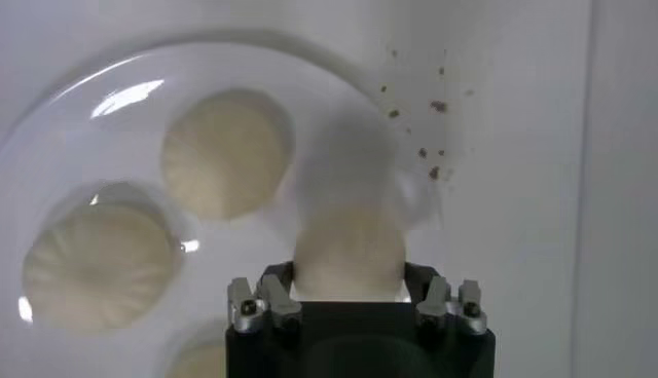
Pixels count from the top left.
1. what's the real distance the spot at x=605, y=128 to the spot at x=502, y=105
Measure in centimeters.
Approx. 9.1 cm
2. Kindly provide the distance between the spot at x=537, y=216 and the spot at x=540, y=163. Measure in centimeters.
Approx. 4.6 cm
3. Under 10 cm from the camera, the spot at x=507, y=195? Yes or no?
No
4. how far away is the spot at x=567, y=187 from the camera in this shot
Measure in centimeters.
Approx. 29.8 cm
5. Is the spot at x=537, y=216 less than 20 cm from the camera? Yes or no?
No
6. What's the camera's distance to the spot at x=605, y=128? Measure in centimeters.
Approx. 28.5 cm
